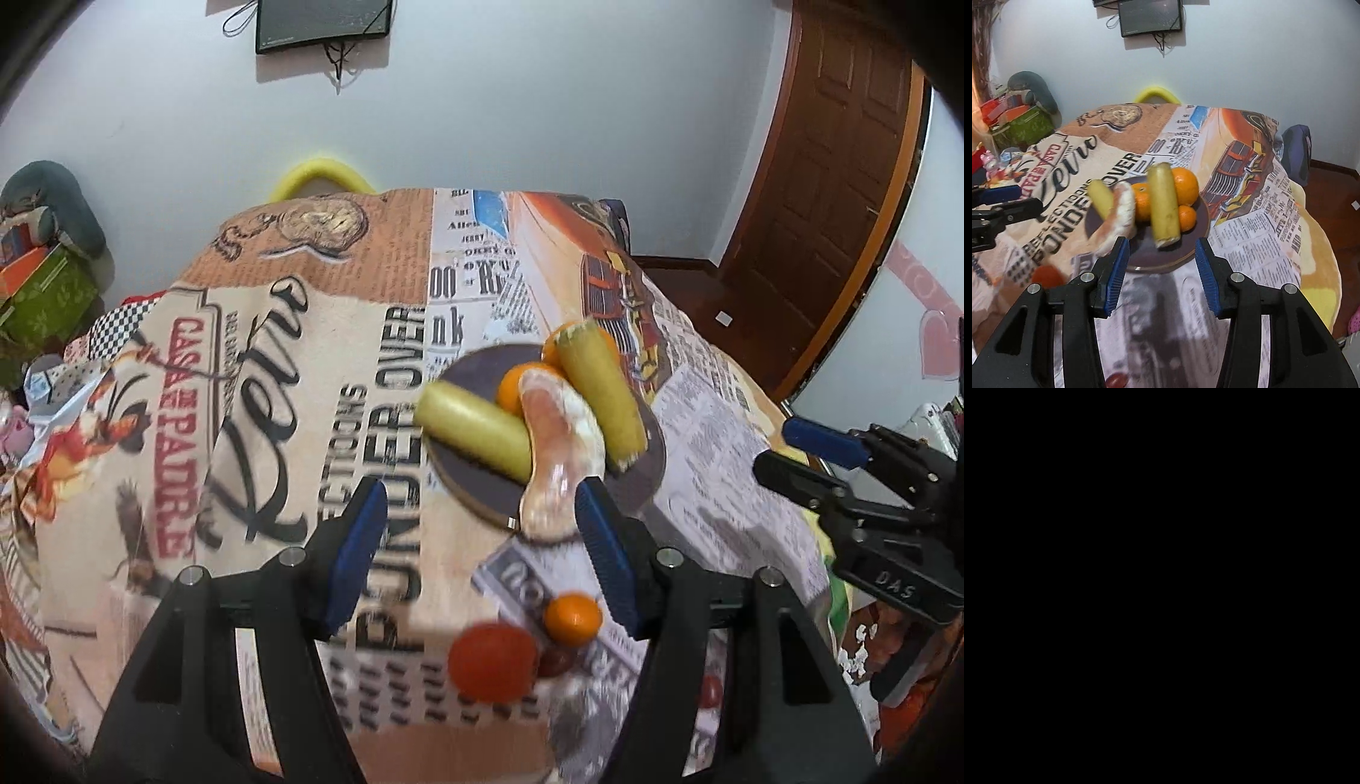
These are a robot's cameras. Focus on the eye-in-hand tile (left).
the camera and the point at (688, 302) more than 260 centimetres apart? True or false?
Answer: False.
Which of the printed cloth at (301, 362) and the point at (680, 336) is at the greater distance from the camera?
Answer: point at (680, 336)
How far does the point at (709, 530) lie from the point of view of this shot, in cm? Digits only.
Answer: 24.5
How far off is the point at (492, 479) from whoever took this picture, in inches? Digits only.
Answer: 9.8
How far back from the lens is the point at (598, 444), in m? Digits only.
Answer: 0.216
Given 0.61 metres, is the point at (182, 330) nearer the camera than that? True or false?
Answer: True.
